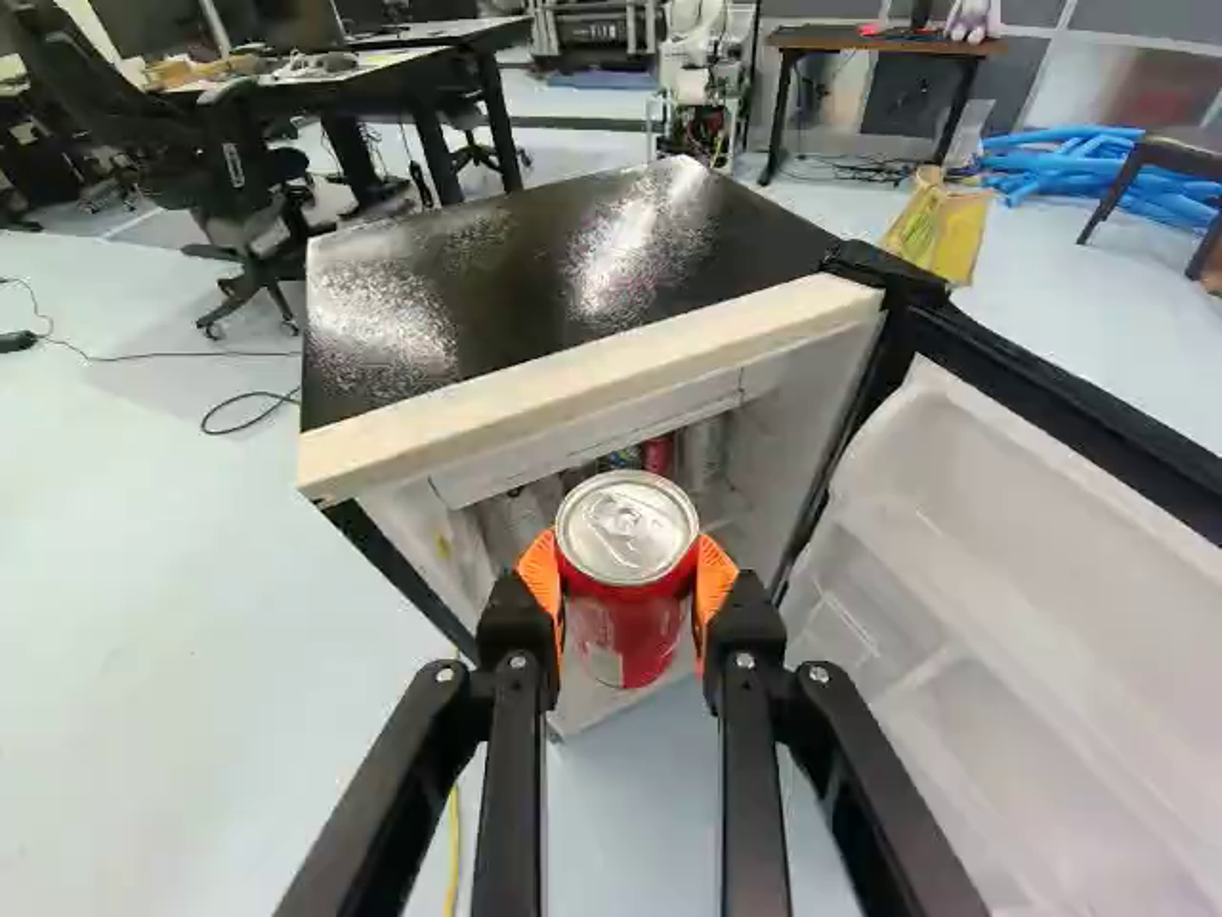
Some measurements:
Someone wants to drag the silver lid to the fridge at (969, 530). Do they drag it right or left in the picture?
right
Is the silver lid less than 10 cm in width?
yes
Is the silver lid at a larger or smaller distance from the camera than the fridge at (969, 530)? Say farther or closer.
closer
